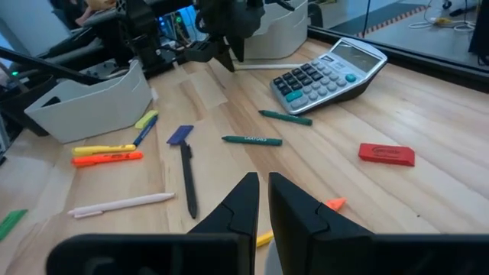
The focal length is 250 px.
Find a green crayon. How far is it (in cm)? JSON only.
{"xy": [231, 138], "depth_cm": 34.1}
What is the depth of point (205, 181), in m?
0.297
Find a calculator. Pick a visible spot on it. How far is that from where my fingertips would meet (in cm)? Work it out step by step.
Where the fingertips would meet: pixel (267, 182), depth ≈ 10.9 cm
Calculator: pixel (330, 80), depth ≈ 35.9 cm
Forward = object depth − fingertip depth = 35.9 − 10.9 = 25.0 cm
Right of the fingertips ≈ 11.6 cm
Down from the fingertips ≈ -10.5 cm
Straight-line distance = √(forward² + right² + down²) = √(25.0² + 11.6² + (-10.5)²) = 29.5 cm
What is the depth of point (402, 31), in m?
2.666
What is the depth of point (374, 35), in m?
2.797
